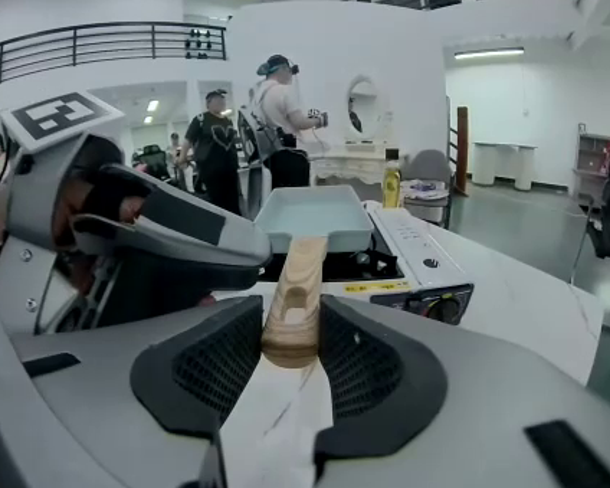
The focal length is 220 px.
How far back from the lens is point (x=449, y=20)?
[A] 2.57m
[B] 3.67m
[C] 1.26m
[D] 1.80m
[D] 1.80m
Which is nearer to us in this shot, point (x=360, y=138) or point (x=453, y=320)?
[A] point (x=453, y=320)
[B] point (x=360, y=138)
[A] point (x=453, y=320)
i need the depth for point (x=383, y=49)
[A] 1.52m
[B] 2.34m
[A] 1.52m
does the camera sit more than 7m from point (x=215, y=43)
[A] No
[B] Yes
[A] No
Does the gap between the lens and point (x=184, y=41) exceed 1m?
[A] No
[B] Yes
[B] Yes
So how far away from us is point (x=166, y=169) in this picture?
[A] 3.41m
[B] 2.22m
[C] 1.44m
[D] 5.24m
[A] 3.41m
